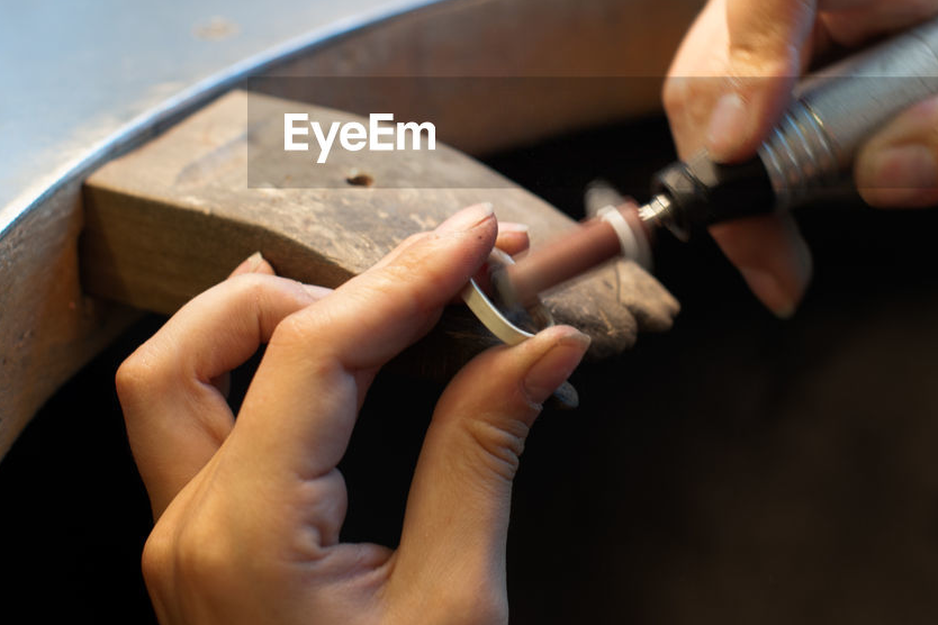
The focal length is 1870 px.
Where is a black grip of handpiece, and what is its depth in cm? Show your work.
Location: (713, 192)
Edge pixels: (654, 190), (772, 184)
Apparent size = √((772 − 654)² + (190 − 184)²) = 118 px
Physical size ≈ 2.6 cm
Depth = focal length × physical size ÷ apparent size = 1870 × 2.6 ÷ 118 = 41.2 cm
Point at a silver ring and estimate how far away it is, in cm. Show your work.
Location: (505, 315)
Edge pixels: (469, 280), (533, 336)
Apparent size = √((533 − 469)² + (336 − 280)²) = 85 px
Physical size ≈ 1.8 cm
Depth = focal length × physical size ÷ apparent size = 1870 × 1.8 ÷ 85 = 39.6 cm
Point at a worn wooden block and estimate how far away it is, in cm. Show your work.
Location: (309, 229)
Edge pixels: (86, 190), (673, 298)
Apparent size = √((673 − 86)² + (298 − 190)²) = 597 px
Physical size ≈ 13.6 cm
Depth = focal length × physical size ÷ apparent size = 1870 × 13.6 ÷ 597 = 42.6 cm
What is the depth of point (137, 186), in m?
0.424
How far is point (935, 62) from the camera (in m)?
0.430
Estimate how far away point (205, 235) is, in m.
0.420
